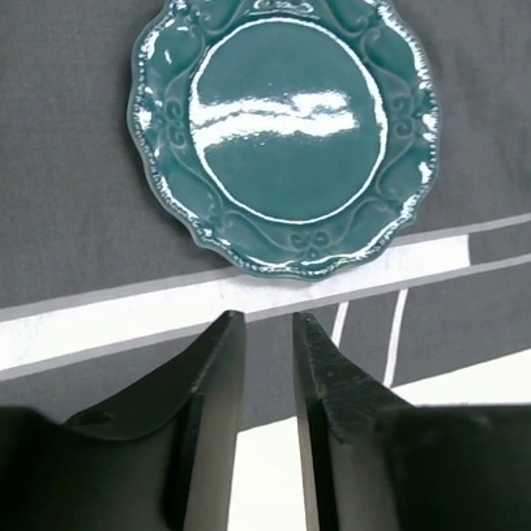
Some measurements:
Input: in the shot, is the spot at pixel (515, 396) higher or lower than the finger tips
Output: lower
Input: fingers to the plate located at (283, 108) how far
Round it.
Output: 0.22m
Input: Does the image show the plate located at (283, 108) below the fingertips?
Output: no
